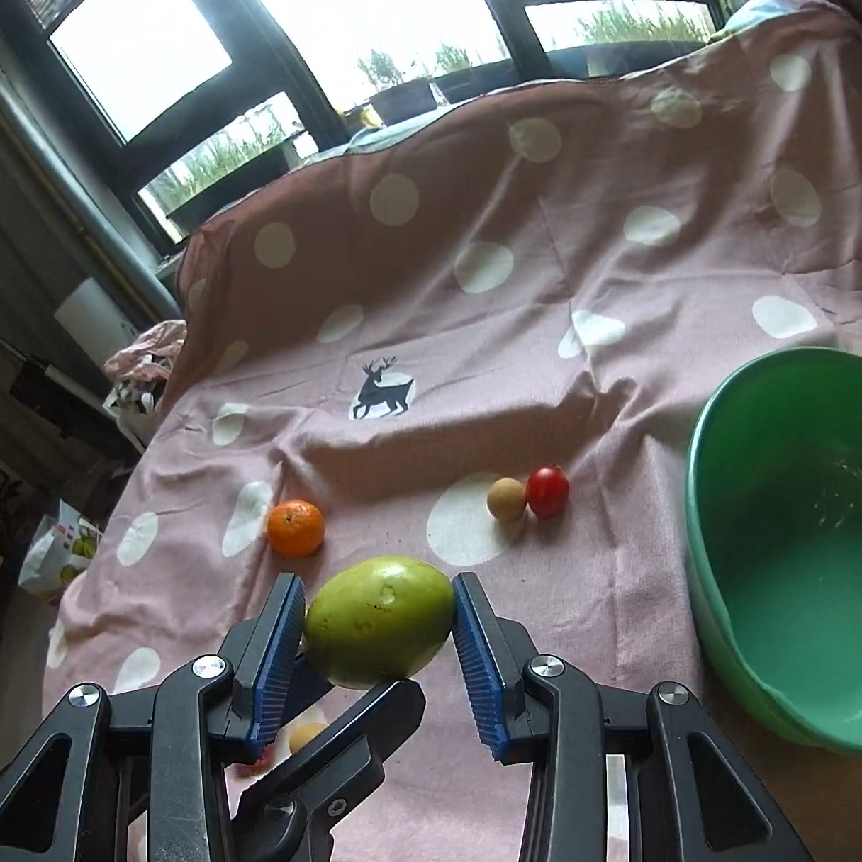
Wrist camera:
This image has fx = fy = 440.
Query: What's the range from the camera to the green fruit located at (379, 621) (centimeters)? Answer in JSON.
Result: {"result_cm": 9.9}
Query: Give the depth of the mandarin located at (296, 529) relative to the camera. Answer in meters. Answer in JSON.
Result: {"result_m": 0.302}
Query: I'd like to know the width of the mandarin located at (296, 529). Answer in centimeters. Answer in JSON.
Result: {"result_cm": 4.3}
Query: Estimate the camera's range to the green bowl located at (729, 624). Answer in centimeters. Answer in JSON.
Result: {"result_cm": 10.5}
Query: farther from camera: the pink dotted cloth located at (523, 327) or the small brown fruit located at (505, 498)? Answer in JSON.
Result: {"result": "pink dotted cloth"}
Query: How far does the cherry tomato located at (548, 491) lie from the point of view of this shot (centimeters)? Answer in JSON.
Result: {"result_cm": 24.4}
